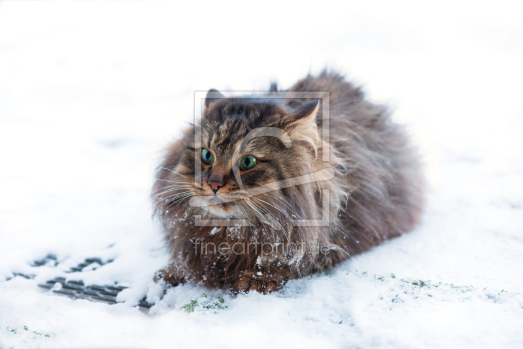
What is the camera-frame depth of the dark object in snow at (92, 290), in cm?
135.1
